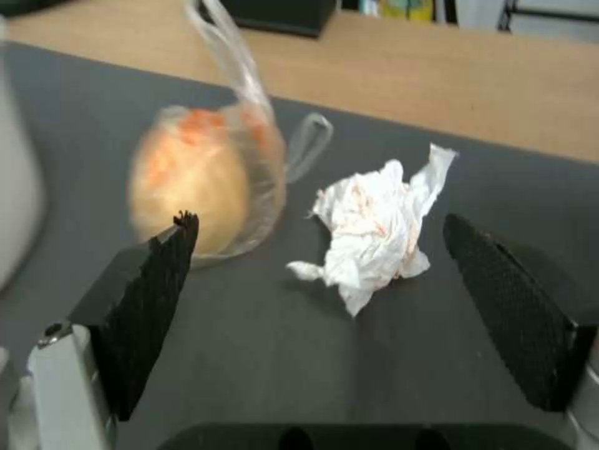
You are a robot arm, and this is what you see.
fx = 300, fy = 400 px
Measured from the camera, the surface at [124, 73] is 0.290 m away.
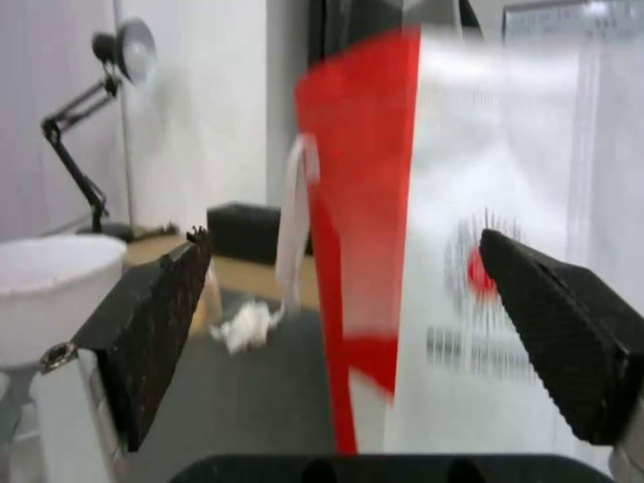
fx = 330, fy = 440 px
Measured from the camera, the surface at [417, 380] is 0.187 m away.
